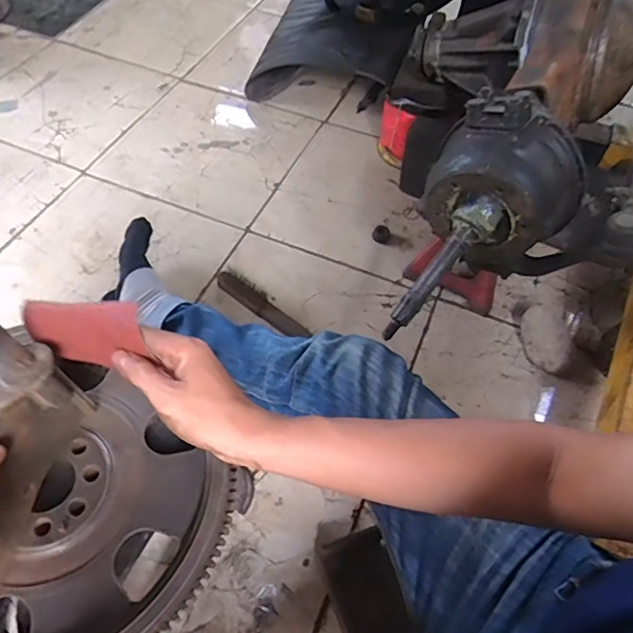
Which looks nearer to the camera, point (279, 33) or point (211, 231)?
point (211, 231)

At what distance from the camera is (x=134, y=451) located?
0.47 meters

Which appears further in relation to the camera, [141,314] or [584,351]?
[584,351]

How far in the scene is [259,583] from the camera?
27.40 inches

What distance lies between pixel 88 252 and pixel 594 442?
94.0 centimetres

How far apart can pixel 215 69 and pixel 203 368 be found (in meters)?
1.21

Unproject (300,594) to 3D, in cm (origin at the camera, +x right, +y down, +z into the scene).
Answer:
(-2.2, 37.3, 69.0)

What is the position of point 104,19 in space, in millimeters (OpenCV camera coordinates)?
(-591, -825, 1458)

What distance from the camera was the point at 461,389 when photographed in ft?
2.89

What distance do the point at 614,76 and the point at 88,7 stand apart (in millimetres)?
1401

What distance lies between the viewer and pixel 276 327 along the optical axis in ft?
3.03

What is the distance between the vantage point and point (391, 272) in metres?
1.02

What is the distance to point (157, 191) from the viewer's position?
1118 millimetres

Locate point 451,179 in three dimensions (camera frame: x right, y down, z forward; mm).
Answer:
(165, -167, 643)

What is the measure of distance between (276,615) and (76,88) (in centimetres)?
125.2

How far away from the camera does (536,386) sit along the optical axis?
0.89 m

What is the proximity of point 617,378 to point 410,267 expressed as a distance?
0.41 m

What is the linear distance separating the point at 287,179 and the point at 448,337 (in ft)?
1.67

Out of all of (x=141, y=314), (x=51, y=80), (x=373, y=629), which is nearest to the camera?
(x=373, y=629)

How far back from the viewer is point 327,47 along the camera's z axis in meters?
1.25

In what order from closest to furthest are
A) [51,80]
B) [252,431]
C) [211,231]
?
[252,431] → [211,231] → [51,80]

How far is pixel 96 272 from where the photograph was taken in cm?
97.4

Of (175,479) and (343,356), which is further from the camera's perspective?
(343,356)
